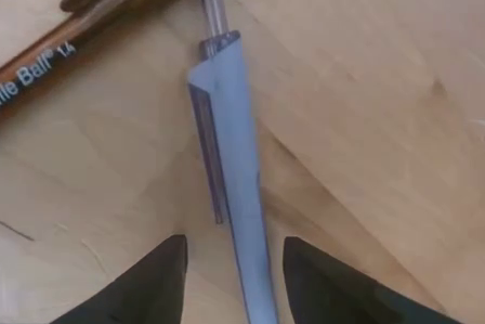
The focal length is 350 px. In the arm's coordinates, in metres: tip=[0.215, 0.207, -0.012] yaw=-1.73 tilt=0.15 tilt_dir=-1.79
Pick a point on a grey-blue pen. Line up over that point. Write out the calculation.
Grey-blue pen: pixel (238, 202)
Where the gripper would land: (242, 251)
Error right in the image ≈ -0.003 m
Error up in the image ≈ 0.019 m
Image right, in the arm's axes = (cos(yaw), sin(yaw)) = (cos(-1.73), sin(-1.73)) = (-0.159, -0.987)
Image up, in the arm's axes = (-sin(yaw), cos(yaw)) = (0.987, -0.159)
Move = error right * image right + error up * image up = -0.003 * (-0.159, -0.987) + 0.019 * (0.987, -0.159) = (0.019, 0.000) m
New position = tip + move = (0.215, 0.207) + (0.019, 0.000) = (0.234, 0.207) m
Length of the move = sqrt(0.019^2 + 0.000^2) = 0.019 m
Lined up before moving (within 0.02 m)? 0.019 < 0.02, so yes
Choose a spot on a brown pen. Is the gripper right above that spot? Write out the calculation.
Brown pen: pixel (3, 88)
Where the gripper would land: (242, 251)
Error right in the image ≈ -0.058 m
Error up in the image ≈ 0.050 m
Image right, in the arm's axes = (cos(yaw), sin(yaw)) = (cos(-1.73), sin(-1.73)) = (-0.159, -0.987)
Image up, in the arm's axes = (-sin(yaw), cos(yaw)) = (0.987, -0.159)
Move = error right * image right + error up * image up = -0.058 * (-0.159, -0.987) + 0.050 * (0.987, -0.159) = (0.059, 0.049) m
New position = tip + move = (0.215, 0.207) + (0.059, 0.049) = (0.274, 0.256) m
Length of the move = sqrt(0.059^2 + 0.049^2) = 0.077 m
Lined up (within 0.02 m)? 0.077 >= 0.02, so no
